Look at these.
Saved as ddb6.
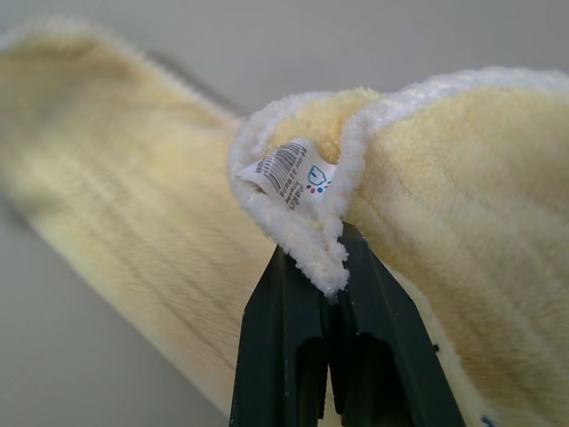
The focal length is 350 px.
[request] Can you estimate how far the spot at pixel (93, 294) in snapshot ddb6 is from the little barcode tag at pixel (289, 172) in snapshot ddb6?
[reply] 110 millimeters.
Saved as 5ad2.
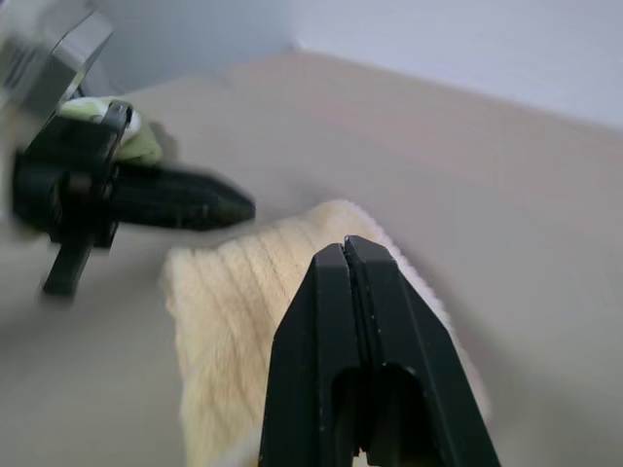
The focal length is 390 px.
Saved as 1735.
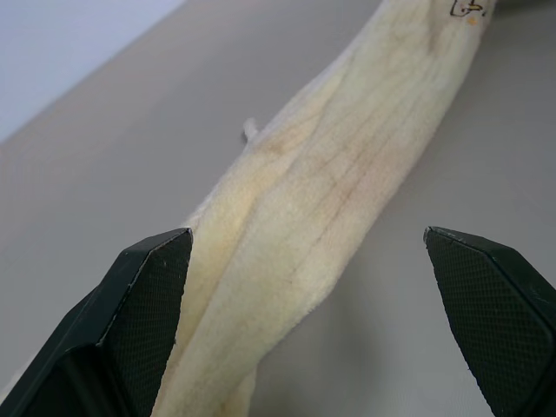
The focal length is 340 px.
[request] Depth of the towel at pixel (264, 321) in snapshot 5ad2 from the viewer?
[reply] 185 millimeters.
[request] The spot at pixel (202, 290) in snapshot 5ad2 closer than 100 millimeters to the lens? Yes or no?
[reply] No.
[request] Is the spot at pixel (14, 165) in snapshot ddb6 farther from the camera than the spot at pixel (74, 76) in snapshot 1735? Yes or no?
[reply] No.
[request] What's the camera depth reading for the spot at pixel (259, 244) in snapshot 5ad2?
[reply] 216 millimeters.
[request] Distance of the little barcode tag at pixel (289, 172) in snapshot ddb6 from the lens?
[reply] 90 millimeters.
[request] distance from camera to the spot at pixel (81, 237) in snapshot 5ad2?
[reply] 177 millimeters.
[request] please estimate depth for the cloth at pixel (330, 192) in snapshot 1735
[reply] 166 millimeters.
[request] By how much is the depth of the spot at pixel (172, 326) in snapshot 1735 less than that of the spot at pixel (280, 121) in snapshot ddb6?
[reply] 22 millimeters.
